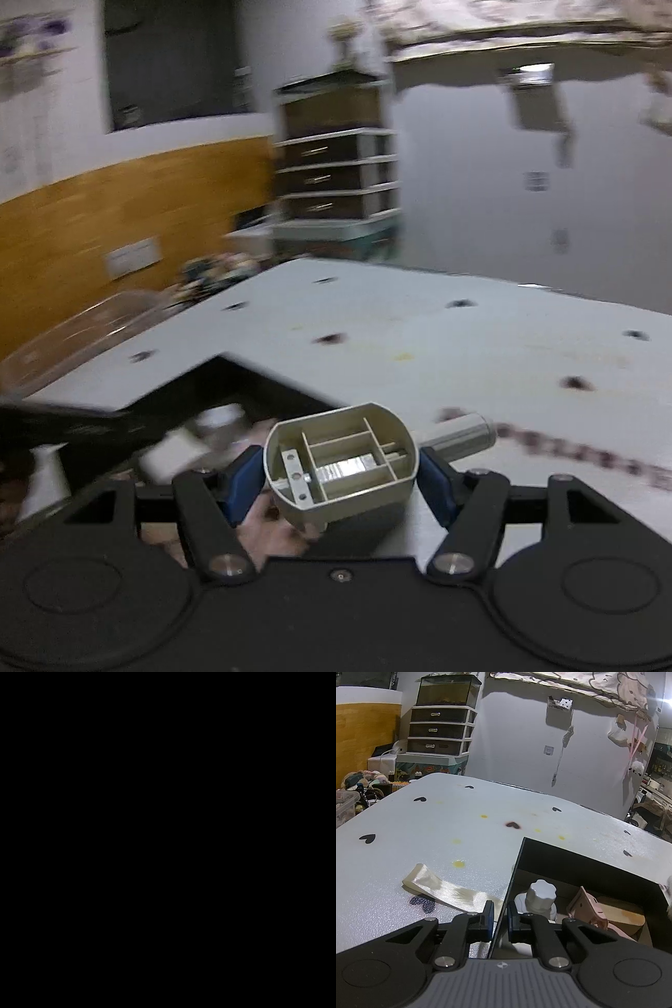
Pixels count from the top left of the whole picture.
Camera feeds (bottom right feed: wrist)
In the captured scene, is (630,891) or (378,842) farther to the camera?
(378,842)

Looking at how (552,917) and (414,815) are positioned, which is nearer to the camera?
(552,917)

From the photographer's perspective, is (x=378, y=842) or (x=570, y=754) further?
(x=570, y=754)

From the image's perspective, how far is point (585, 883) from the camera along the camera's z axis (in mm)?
219

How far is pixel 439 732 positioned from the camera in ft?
2.878

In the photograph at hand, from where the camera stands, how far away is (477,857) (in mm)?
278

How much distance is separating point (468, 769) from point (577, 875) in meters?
1.141

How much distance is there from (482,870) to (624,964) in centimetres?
22.0

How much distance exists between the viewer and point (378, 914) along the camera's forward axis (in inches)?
6.16

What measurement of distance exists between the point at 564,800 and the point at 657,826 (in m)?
0.985

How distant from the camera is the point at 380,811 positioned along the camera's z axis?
33.5cm

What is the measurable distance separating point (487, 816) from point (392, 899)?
26.4 centimetres

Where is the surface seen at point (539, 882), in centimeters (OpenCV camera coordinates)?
(3.8, 4.5, 19.9)

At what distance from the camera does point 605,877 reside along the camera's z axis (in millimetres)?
210

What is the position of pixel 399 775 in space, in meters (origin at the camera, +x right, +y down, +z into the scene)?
(-0.576, -0.371, 0.920)

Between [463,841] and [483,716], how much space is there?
41.27 inches

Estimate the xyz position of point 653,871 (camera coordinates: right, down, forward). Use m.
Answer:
(0.376, 0.067, 0.372)

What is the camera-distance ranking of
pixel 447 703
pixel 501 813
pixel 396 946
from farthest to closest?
pixel 447 703 > pixel 501 813 > pixel 396 946

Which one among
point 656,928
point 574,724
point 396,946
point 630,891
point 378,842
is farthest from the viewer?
point 574,724

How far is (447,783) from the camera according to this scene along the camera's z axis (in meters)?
0.539

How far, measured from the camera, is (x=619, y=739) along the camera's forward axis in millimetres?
935

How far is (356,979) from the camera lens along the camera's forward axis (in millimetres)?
36

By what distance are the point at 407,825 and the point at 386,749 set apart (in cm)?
103.0
